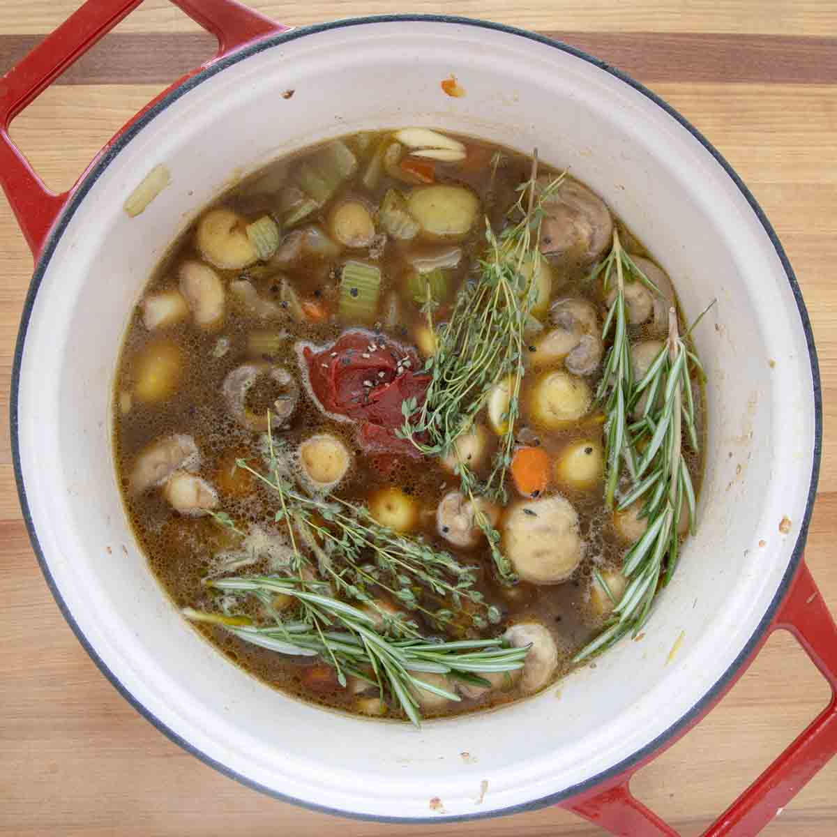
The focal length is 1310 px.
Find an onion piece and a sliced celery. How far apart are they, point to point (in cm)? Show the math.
Onion piece: pixel (427, 139), depth: about 52.2 cm
Sliced celery: pixel (359, 291), depth: about 51.4 cm
Gap across the image: about 6.7 cm
Depth gap = 52.2 - 51.4 = 0.8 cm
Distance = sqrt(gap across the image^2 + depth gap^2) = sqrt(6.7^2 + 0.8^2) = 6.7 cm
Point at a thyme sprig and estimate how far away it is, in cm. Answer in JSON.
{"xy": [486, 351], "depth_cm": 48.9}
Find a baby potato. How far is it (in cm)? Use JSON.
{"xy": [443, 210], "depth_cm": 51.1}
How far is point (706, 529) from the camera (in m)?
0.52
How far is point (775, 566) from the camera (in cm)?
48.2
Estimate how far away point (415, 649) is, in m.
0.49
